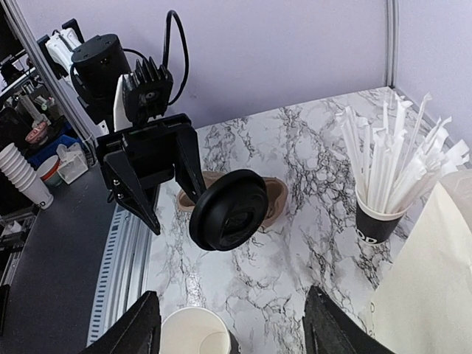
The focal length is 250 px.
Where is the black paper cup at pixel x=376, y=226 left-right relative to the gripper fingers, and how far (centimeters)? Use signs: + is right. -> 20.5
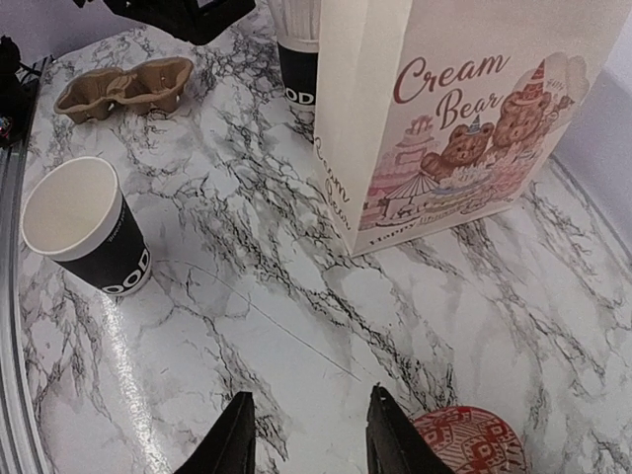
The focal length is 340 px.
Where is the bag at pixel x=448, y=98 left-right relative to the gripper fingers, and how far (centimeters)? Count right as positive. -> 8.2
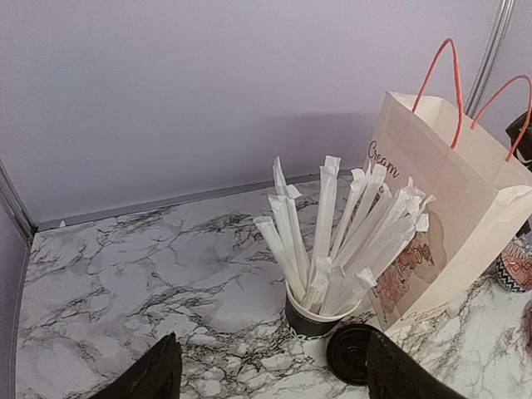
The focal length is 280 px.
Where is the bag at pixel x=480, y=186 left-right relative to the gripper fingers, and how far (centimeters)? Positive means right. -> 18.5
